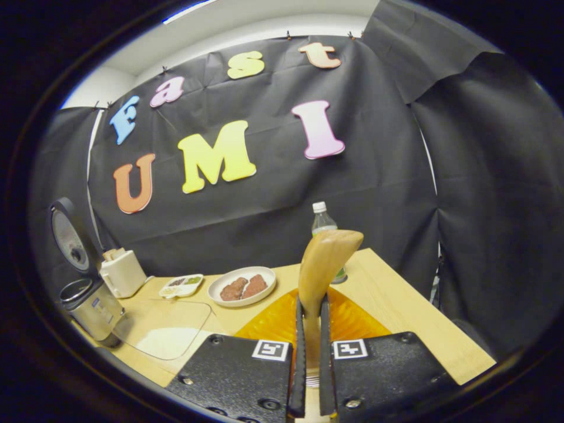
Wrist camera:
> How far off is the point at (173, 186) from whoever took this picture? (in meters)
0.765 meters.
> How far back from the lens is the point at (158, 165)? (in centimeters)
74.3 centimeters.
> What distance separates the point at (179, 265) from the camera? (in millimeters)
769 millimeters.
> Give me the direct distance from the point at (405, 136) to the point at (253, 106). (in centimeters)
69.6 centimeters.
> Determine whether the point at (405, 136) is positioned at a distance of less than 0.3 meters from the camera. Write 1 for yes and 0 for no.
0
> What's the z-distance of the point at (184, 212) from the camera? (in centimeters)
77.1 centimeters.
